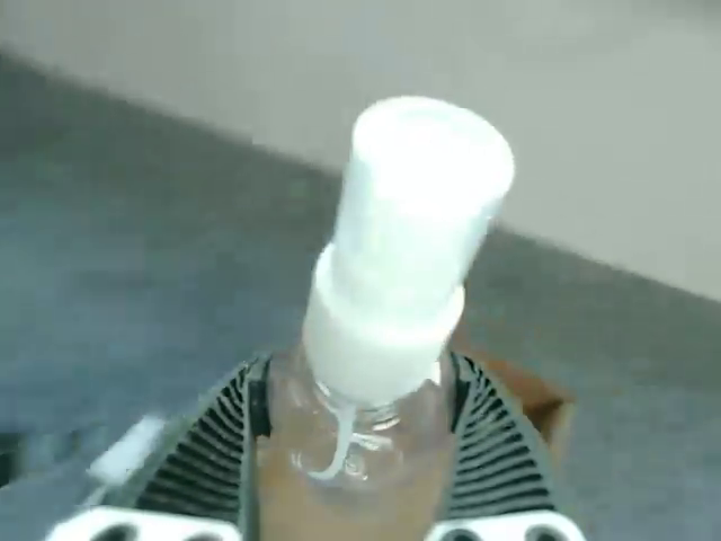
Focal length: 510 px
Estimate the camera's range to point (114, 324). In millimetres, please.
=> about 372 mm
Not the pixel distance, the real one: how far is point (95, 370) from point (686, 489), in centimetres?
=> about 39.5 cm
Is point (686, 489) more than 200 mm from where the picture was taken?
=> yep
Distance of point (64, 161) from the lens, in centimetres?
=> about 48.5 cm
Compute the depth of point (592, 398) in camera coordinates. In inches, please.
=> about 14.2 in
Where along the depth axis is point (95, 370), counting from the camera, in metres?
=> about 0.346 m
